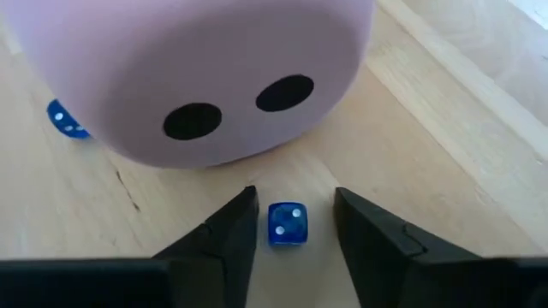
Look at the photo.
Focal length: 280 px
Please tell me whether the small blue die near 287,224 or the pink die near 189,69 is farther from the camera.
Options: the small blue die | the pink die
the small blue die
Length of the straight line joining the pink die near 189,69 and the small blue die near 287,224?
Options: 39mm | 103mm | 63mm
63mm
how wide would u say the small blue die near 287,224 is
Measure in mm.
14mm
